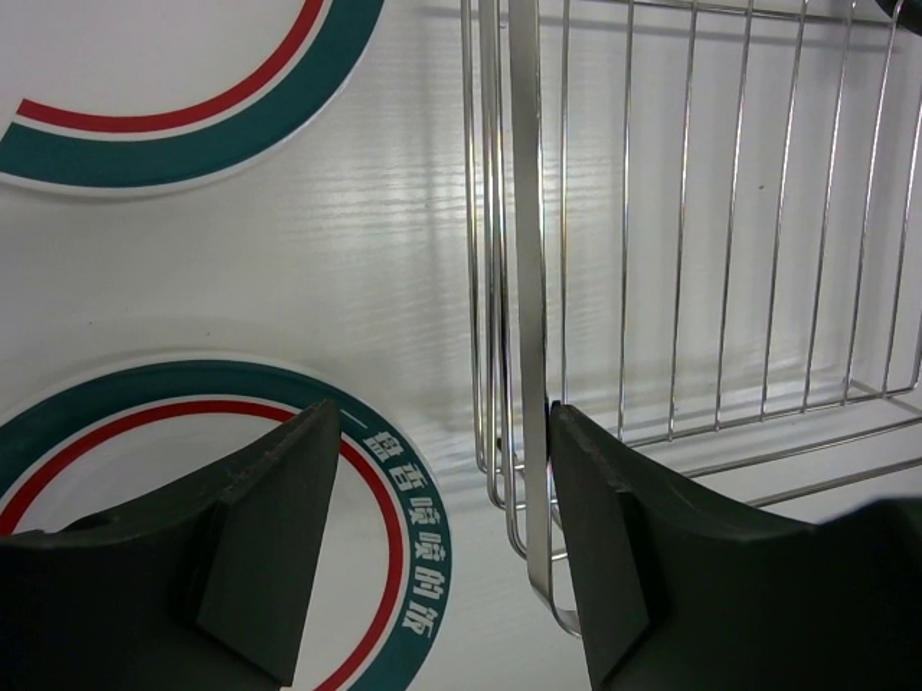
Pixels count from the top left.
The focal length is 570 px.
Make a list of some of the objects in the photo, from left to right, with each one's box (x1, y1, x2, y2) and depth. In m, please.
green rimmed white plate: [0, 358, 451, 691]; 0.261 m
green rimmed white plate: [0, 0, 383, 196]; 0.191 m
metal wire basket: [461, 0, 922, 633]; 0.282 m

